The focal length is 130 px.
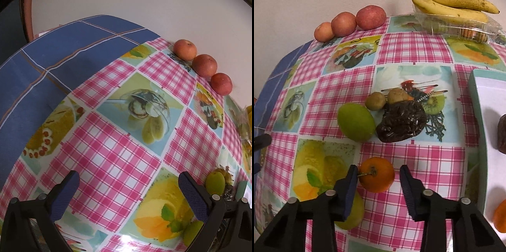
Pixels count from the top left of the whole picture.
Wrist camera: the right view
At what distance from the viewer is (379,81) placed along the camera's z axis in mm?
186

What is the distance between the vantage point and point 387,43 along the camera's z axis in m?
0.22

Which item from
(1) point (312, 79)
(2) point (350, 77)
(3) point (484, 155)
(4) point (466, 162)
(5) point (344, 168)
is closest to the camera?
(3) point (484, 155)

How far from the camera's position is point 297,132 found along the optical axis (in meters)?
0.20

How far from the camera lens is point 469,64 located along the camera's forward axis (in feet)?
0.50

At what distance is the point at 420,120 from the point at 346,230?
0.518 ft

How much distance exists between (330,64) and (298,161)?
0.20m

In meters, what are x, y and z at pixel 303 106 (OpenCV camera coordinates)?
(-0.148, -0.040, 0.221)

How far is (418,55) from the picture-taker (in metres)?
0.18

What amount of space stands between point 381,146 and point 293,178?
160 millimetres

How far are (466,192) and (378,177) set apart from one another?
0.10 m

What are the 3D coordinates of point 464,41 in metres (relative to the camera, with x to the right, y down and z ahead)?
(0.171, -0.176, 0.178)

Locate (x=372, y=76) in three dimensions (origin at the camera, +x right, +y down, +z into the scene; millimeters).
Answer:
(-10, -79, 194)

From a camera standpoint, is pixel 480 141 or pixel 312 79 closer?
pixel 480 141

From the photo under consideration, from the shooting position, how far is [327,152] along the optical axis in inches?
6.59

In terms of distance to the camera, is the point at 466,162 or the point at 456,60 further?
the point at 456,60

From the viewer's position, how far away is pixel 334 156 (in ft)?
0.53

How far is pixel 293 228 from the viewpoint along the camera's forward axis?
0.129 feet

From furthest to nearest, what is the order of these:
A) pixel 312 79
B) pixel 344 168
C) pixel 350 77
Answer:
pixel 312 79 → pixel 350 77 → pixel 344 168

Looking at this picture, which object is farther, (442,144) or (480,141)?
(442,144)

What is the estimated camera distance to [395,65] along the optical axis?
0.19 m

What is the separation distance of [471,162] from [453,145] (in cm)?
2.9

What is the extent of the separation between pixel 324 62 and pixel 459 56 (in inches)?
10.91
